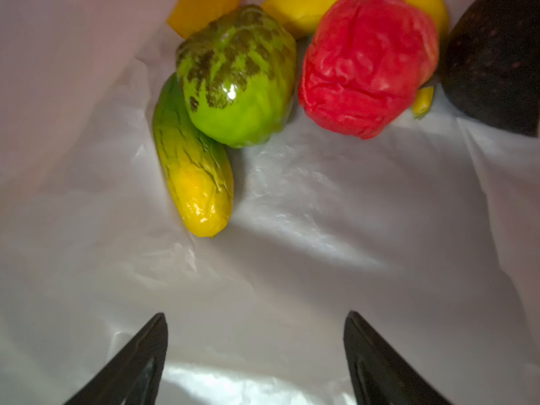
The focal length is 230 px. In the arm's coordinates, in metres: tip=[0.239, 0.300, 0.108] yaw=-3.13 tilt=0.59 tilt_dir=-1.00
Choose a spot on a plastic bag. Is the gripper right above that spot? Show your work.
Plastic bag: pixel (368, 226)
Spot straight below the gripper: (289, 266)
Gap right in the image ≈ 0.057 m
Gap up in the image ≈ 0.031 m
Image right, in the arm's axes = (cos(yaw), sin(yaw)) = (cos(-3.13), sin(-3.13)) = (-1.000, -0.012)
Image up, in the arm's axes = (-sin(yaw), cos(yaw)) = (0.012, -1.000)
Move = gap right × image right + gap up × image up = 0.057 × (-1.000, -0.012) + 0.031 × (0.012, -1.000) = (-0.057, -0.032) m
New position = tip + move = (0.239, 0.300) + (-0.057, -0.032) = (0.182, 0.268) m
Length of the move = √((-0.057)² + (-0.032)²) = 0.065 m
Lined up (within 0.02 m)? 0.065 ≥ 0.02, so no
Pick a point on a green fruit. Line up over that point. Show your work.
Green fruit: pixel (237, 59)
Spot straight below the gripper: (289, 266)
Gap right in the image ≈ -0.013 m
Gap up in the image ≈ 0.118 m
Image right, in the arm's axes = (cos(yaw), sin(yaw)) = (cos(-3.13), sin(-3.13)) = (-1.000, -0.012)
Image up, in the arm's axes = (-sin(yaw), cos(yaw)) = (0.012, -1.000)
Move = gap right × image right + gap up × image up = -0.013 × (-1.000, -0.012) + 0.118 × (0.012, -1.000) = (0.014, -0.118) m
New position = tip + move = (0.239, 0.300) + (0.014, -0.118) = (0.253, 0.182) m
Length of the move = √(0.014² + (-0.118)²) = 0.119 m
Lined up to begin with (within 0.02 m)? 0.119 ≥ 0.02, so no
